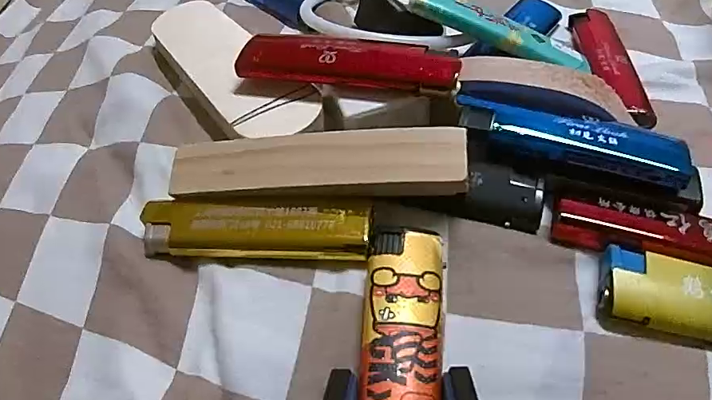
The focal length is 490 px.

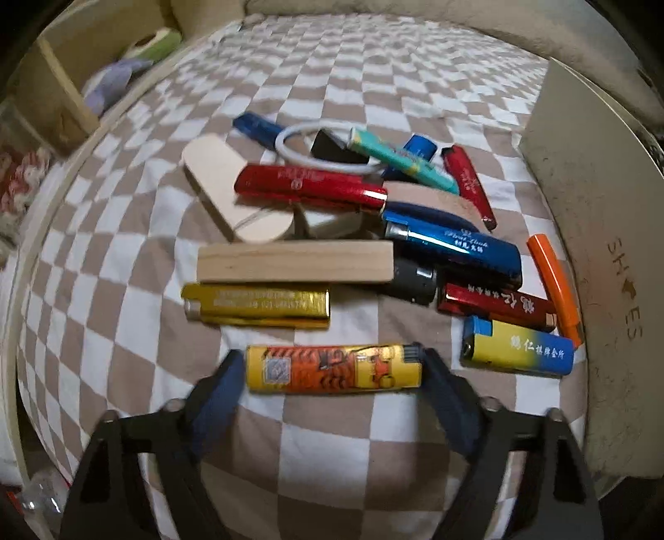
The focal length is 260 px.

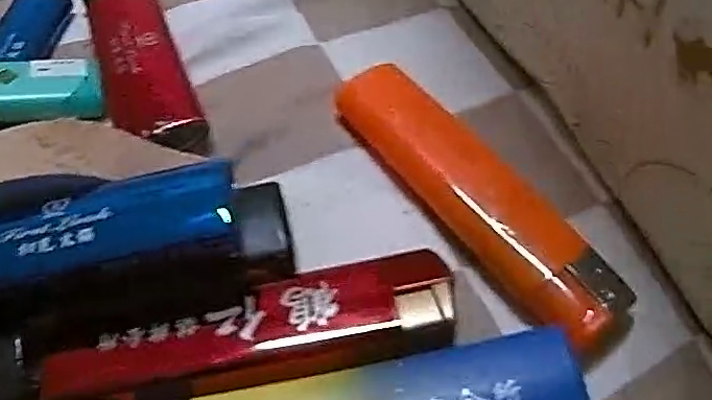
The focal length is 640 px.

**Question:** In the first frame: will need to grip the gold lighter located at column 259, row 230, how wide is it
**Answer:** 1.7 centimetres.

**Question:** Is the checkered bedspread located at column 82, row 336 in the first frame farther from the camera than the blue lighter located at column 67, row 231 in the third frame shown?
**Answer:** Yes.

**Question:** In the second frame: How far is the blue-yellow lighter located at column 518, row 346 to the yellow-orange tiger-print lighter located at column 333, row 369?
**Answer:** 9.4 centimetres.

